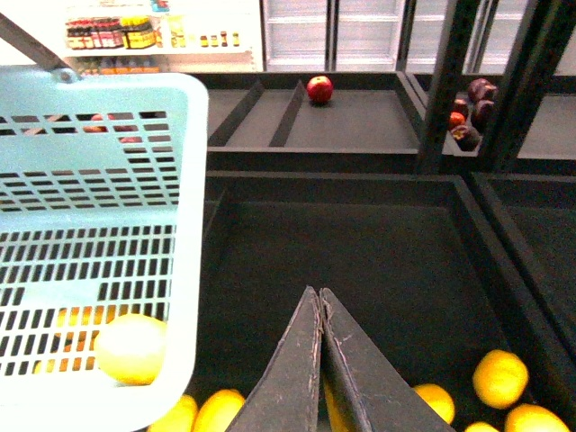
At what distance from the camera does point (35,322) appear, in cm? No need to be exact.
40 centimetres
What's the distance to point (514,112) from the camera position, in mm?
744 millimetres
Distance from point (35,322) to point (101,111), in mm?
250 millimetres
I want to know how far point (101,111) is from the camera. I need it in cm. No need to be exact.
33 centimetres
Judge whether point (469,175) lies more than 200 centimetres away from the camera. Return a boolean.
false
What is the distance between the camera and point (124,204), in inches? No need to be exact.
17 inches
